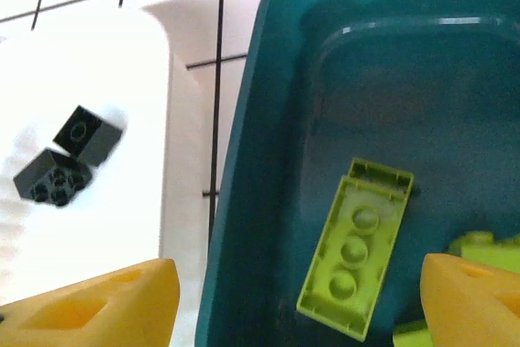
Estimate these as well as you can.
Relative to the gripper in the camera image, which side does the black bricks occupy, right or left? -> Left
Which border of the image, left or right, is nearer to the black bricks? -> Left
